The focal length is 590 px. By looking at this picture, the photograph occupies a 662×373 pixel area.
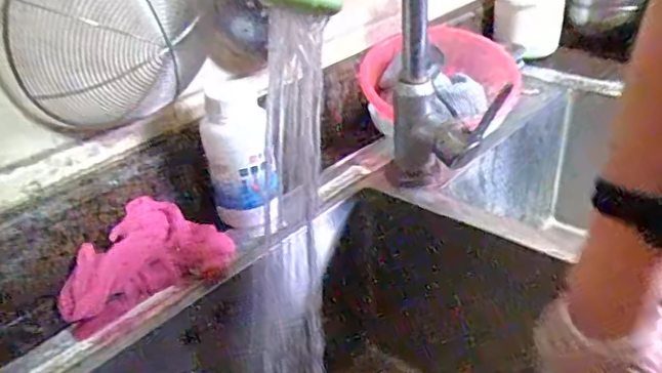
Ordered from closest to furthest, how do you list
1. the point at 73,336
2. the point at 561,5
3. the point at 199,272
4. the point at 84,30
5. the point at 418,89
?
the point at 84,30, the point at 73,336, the point at 199,272, the point at 418,89, the point at 561,5

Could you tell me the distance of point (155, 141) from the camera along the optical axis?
0.515 m

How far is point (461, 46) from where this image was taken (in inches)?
28.80

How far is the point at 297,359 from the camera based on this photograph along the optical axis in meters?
0.566

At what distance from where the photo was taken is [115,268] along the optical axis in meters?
0.465

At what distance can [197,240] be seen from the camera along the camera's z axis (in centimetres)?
50.0

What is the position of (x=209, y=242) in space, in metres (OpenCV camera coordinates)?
(-0.104, 0.048, 0.505)

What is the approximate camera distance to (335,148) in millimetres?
683

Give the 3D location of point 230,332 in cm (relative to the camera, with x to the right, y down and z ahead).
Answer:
(-9.3, 13.4, 54.4)

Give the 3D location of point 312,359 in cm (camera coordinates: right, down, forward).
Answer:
(-1.8, 16.5, 56.8)

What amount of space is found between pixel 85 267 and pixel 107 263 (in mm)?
16

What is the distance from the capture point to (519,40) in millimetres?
838

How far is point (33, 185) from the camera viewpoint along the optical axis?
45.0 cm

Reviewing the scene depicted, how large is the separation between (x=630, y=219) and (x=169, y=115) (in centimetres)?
37.1

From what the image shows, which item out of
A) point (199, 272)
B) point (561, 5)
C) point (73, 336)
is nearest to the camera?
point (73, 336)

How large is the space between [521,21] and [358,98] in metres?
0.318

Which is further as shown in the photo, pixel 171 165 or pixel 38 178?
pixel 171 165

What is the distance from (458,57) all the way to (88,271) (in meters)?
0.477

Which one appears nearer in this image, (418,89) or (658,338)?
(658,338)

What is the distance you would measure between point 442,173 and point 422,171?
1.9 centimetres

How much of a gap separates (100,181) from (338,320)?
9.82 inches

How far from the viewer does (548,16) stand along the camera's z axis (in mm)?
843

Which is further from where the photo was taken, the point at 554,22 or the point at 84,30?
the point at 554,22
